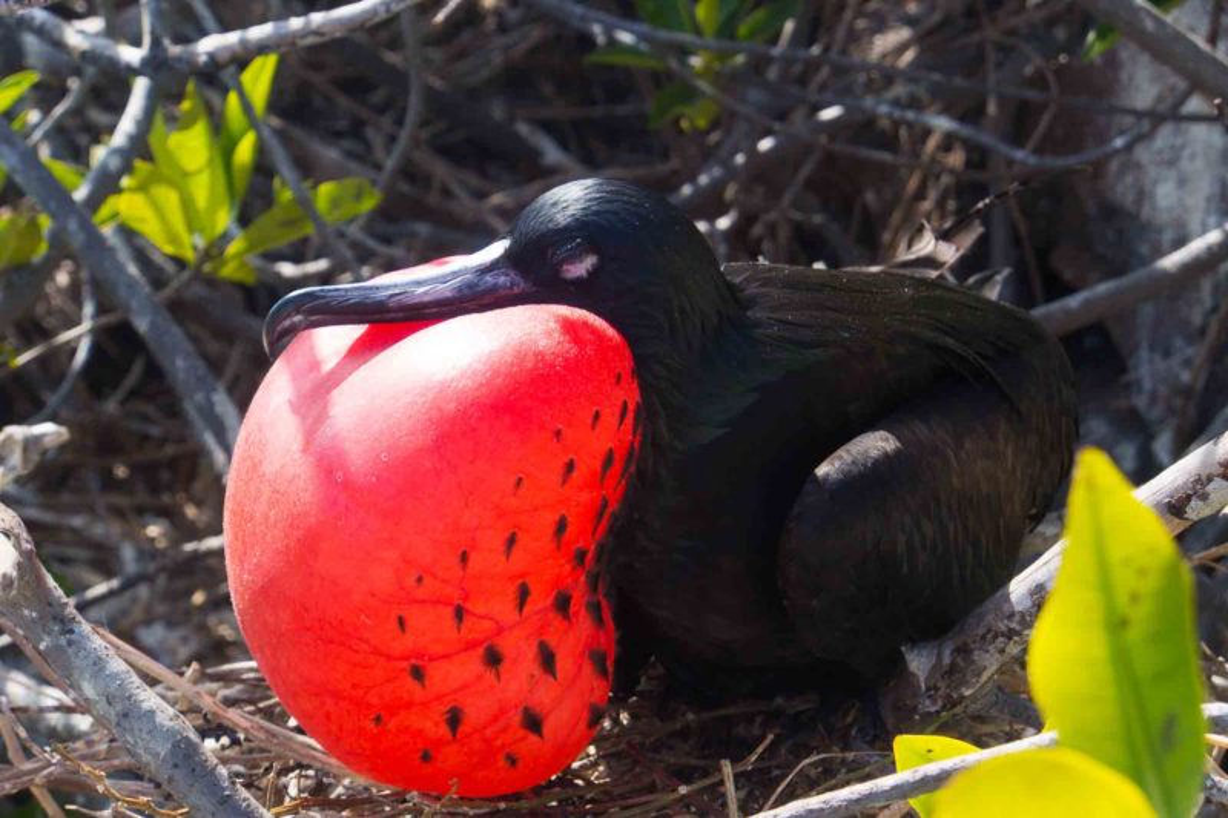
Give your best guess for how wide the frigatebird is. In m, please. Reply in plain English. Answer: The frigatebird is roughly 0.183 metres across.
